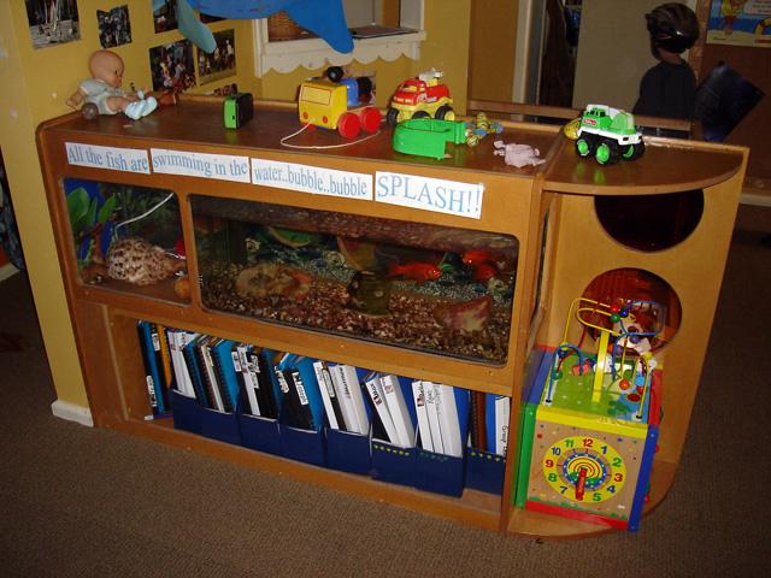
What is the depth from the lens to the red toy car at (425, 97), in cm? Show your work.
Edges: (386, 114), (455, 114)
Actual span across the view ≈ 15.2 cm
Span in pixels = 455 − 386 = 69 px
Focal length ≈ 730 px
Distance = focal length × actual span ÷ span in pixels = 730 × 15.2 ÷ 69 = 160.8 cm
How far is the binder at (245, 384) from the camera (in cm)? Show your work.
Edges: (240, 344), (253, 415)
Actual span across the view ≈ 19.1 cm
Span in pixels = √((253 − 240)² + (415 − 344)²) = 72 px
Distance = focal length × actual span ÷ span in pixels = 730 × 19.1 ÷ 72 = 193.7 cm
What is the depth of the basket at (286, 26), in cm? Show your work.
Edges: (267, 30), (302, 30)
Actual span across the view ≈ 11.4 cm
Span in pixels = 302 − 267 = 35 px
Distance = focal length × actual span ÷ span in pixels = 730 × 11.4 ÷ 35 = 237.8 cm
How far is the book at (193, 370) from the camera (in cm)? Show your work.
Edges: (196, 334), (202, 405)
Actual span across the view ≈ 19.2 cm
Span in pixels = √((202 − 196)² + (405 − 334)²) = 71 px
Distance = focal length × actual span ÷ span in pixels = 730 × 19.2 ÷ 71 = 197.4 cm
